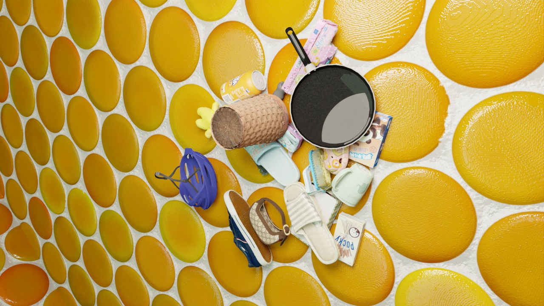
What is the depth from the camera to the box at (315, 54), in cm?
110.7
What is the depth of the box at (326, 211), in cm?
122.9
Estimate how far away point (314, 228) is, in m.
1.163
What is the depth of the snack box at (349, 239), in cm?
119.6
